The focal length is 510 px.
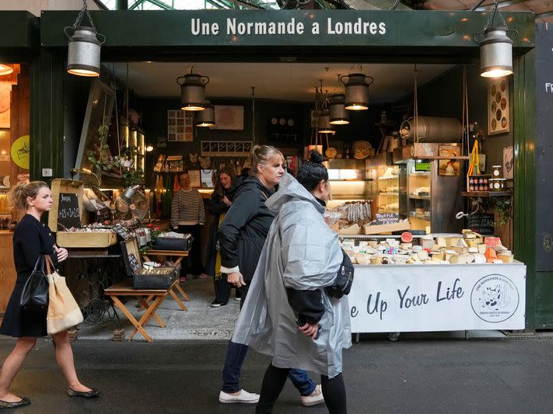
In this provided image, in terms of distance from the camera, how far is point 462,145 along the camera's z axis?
7893 mm

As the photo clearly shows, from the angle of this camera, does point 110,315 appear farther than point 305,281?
Yes

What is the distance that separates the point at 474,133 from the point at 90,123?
5406mm

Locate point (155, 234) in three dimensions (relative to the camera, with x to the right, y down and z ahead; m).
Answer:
(-1.69, 0.39, 7.17)

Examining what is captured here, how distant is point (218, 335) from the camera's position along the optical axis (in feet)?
18.6

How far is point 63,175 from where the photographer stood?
18.9ft

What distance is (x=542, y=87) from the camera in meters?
5.77

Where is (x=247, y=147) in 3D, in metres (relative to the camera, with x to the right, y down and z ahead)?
(-0.65, -1.36, 11.68)

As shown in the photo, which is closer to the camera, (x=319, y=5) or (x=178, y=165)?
(x=319, y=5)

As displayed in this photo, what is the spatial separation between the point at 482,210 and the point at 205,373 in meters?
4.12

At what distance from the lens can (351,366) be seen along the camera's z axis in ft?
15.5

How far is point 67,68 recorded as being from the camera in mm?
5379

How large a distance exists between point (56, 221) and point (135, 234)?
3.39 ft

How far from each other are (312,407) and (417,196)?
555 cm

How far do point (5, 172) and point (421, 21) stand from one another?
5.64 meters

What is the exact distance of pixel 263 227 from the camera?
3952mm

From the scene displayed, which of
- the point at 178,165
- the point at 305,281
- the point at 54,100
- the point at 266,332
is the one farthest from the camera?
the point at 178,165

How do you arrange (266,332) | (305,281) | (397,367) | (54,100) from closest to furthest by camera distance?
1. (305,281)
2. (266,332)
3. (397,367)
4. (54,100)

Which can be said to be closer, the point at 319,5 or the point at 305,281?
the point at 305,281

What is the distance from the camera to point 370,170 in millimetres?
11085

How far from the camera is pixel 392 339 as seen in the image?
5.46 meters

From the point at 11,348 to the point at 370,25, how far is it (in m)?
5.05

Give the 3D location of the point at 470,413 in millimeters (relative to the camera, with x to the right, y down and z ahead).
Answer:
(1411, 1502, 3755)
